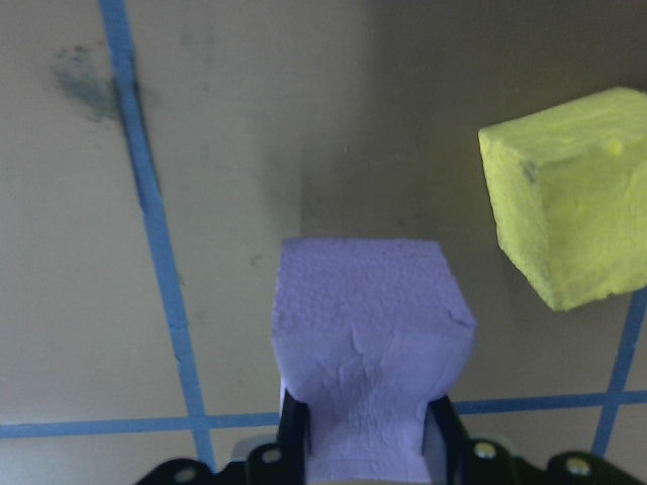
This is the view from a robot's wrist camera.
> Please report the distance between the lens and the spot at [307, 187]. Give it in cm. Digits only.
21
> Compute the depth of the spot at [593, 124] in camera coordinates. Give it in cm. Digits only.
17
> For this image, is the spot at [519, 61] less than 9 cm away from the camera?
No.
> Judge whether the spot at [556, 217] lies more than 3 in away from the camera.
Yes.
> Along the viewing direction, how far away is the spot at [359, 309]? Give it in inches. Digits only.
5
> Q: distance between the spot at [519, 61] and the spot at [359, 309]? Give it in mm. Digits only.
131
